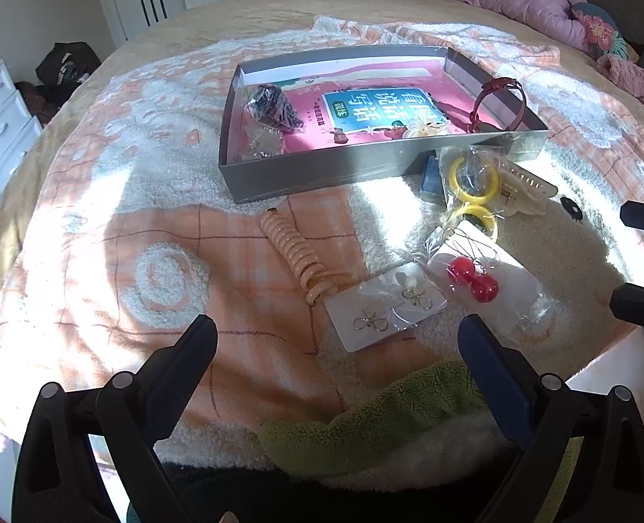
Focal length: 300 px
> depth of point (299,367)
15.3 centimetres
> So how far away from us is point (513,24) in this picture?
63.1 centimetres
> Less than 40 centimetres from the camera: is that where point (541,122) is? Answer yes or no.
Yes
